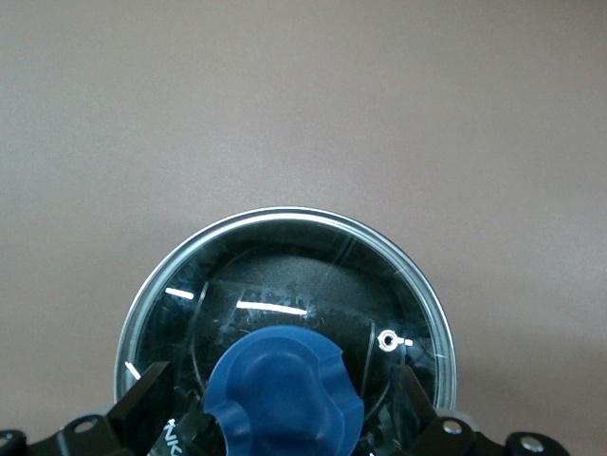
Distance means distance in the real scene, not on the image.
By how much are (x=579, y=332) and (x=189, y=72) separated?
0.362 metres

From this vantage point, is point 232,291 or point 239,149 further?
point 239,149

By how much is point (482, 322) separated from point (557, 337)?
58 millimetres

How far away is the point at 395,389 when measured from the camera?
14.1cm

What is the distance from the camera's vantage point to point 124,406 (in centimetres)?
11.5

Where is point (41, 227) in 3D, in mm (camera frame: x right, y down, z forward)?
(-201, -3, 276)

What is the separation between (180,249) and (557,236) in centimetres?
27.6

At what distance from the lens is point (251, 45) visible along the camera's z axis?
0.961 feet

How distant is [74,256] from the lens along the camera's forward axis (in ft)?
0.901

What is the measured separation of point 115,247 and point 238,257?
0.335 ft

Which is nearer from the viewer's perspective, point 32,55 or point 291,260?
point 291,260

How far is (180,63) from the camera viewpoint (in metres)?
0.291

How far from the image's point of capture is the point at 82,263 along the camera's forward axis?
0.274 meters

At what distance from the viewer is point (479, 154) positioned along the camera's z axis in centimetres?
28.8

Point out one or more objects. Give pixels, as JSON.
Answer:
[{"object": "glass lid", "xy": [284, 284]}]

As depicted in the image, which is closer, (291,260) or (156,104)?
(291,260)

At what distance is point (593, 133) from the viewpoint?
0.292m

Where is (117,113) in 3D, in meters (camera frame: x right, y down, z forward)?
(-0.148, -0.093, 0.286)
